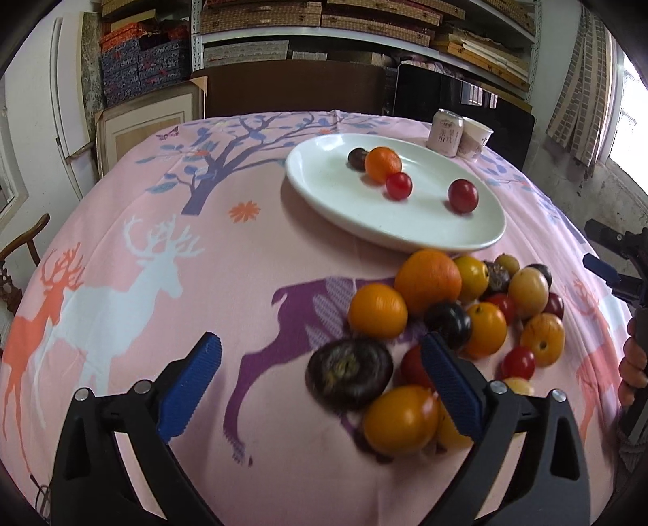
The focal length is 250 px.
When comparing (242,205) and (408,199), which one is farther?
(408,199)

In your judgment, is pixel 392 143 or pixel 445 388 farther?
pixel 392 143

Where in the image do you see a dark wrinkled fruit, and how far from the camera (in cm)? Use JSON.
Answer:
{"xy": [348, 374], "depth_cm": 11.9}

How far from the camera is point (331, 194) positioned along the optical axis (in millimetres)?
249

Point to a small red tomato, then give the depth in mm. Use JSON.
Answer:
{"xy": [399, 186], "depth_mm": 243}

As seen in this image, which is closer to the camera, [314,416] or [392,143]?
[314,416]

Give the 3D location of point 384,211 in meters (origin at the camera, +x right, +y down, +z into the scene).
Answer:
(0.064, -0.055, 0.238)

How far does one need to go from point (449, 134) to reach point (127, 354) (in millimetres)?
545

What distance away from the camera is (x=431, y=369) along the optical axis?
0.09 meters

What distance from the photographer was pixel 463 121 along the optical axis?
14.44 inches

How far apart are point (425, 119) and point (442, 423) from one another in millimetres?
1231

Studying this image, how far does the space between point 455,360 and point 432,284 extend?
0.216 feet

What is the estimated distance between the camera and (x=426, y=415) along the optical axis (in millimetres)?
93

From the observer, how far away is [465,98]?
854mm

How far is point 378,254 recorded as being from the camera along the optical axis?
20.5 cm

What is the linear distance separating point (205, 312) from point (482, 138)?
531mm

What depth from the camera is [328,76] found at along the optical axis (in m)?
0.87

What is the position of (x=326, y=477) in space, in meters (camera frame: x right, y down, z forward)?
(0.003, 0.108, 0.093)

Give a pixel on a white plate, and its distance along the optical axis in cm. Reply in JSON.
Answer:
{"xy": [332, 190], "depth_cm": 25.6}

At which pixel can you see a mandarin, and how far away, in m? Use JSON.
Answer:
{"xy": [383, 164], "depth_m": 0.253}

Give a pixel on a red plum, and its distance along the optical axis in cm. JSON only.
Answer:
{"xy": [463, 196], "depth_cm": 23.7}

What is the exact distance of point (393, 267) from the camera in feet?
0.65

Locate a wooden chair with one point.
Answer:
(28,236)
